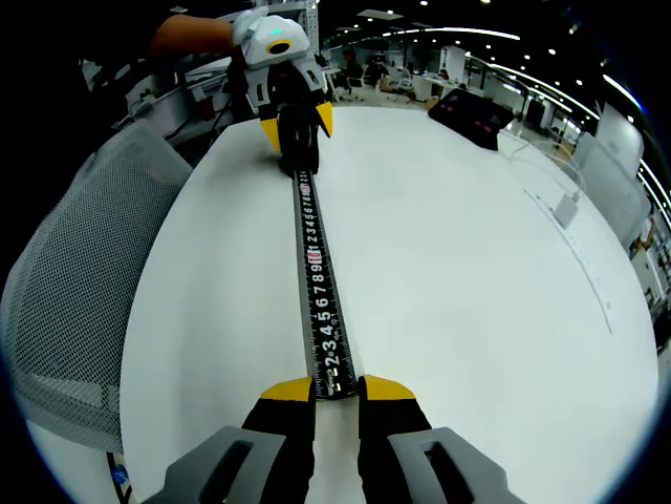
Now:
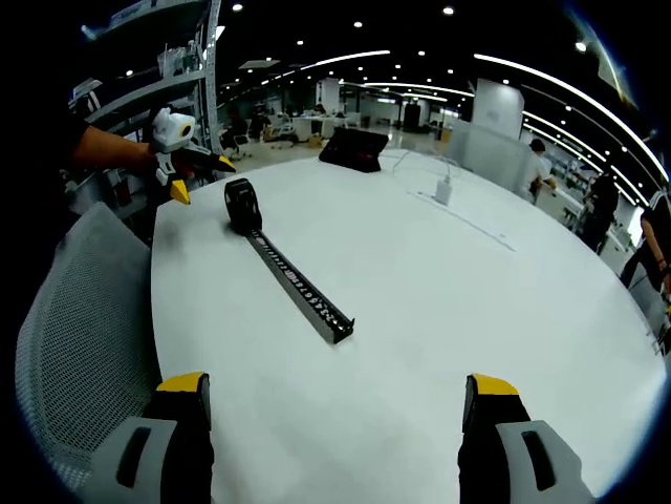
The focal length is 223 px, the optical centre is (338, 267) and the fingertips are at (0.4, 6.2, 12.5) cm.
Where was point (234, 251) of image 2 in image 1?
[273, 194]
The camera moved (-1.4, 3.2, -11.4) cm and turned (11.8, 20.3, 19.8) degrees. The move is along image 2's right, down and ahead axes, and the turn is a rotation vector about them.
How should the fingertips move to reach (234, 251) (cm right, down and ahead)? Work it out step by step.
Match in image 1: (273, 194)
Lens distortion: small
Corrected for the turn = (273, 194) rotated by (-11.8, -20.3, -19.8) degrees = (161, 277)
Parallax in x = 161 − 234 = -73 px
Pixels from centre = 161 − 338 = -177 px
Depth = (focal length × move right − pixels from centre × move ahead) ÷ parallax = (223 × (-1.4) − (-177) × (-11.4)) ÷ (-73) = (-312.2 − 2017.8) ÷ (-73) = -2330 ÷ (-73) = 31.9 cm
Right of the camera ≈ -16.1 cm
Down from the camera ≈ -2.4 cm
Offset = (right, down, depth) − fingertips = (-16.1, -2.4, 31.9) − (0.4, 6.2, 12.5) = (-16.5, -8.6, 19.4) cm
Would closing now pinch that exact spot? no
